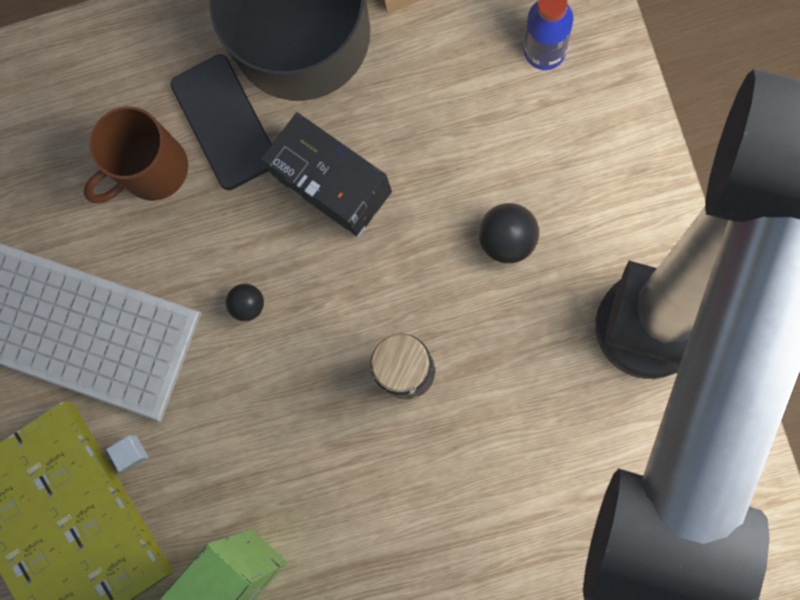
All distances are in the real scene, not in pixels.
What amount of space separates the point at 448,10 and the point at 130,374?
55.5 centimetres

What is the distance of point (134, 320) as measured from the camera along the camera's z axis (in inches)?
46.60

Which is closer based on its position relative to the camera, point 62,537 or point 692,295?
point 692,295

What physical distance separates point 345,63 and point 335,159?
12.1 cm

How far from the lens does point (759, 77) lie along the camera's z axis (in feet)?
1.956

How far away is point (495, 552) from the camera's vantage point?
1.131 meters

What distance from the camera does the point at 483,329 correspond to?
1.167m

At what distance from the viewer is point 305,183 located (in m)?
1.124

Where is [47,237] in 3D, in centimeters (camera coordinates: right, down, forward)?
(-41.0, -7.3, 122.0)

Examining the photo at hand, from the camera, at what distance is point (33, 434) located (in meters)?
1.157

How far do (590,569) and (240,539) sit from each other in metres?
0.479

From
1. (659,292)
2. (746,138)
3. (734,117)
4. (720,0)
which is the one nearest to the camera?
(746,138)

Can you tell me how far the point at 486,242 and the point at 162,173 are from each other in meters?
0.363

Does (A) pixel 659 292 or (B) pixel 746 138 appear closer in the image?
(B) pixel 746 138

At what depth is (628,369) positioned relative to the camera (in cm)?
111.7

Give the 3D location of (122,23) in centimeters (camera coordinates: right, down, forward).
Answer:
(-33.1, -33.0, 125.2)

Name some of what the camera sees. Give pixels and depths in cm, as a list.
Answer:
- cube [127,453]: 114.7 cm
- mug [132,152]: 122.3 cm

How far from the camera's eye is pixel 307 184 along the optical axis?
1.124m
